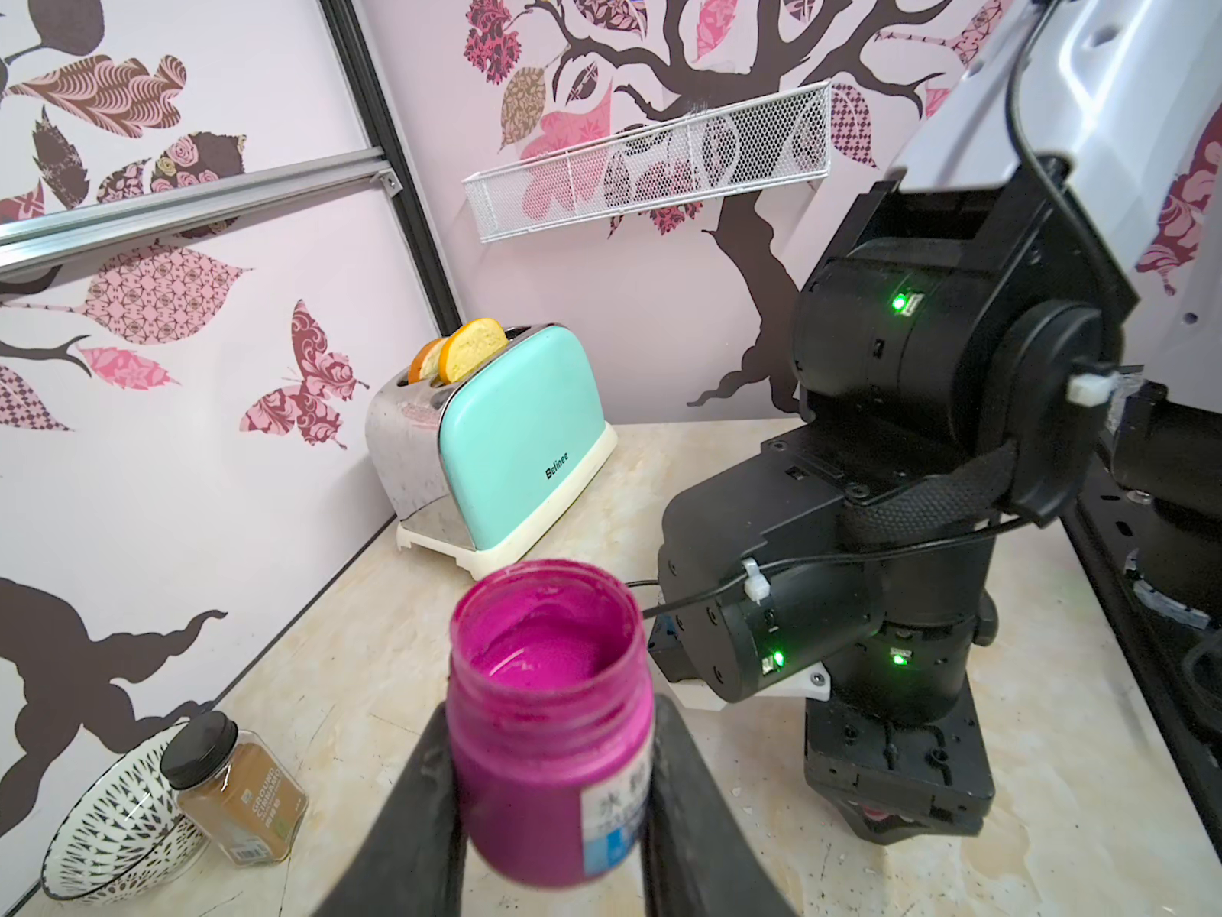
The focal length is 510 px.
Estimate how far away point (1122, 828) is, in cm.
25.7
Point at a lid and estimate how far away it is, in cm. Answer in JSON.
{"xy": [200, 746], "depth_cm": 33.6}
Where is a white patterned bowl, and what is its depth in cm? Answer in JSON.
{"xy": [124, 842], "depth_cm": 38.8}
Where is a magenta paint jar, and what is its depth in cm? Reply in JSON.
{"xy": [551, 704], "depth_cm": 6.5}
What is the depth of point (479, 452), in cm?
50.9
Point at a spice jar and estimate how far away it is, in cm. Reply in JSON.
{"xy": [241, 797], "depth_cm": 33.9}
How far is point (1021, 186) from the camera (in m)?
0.145
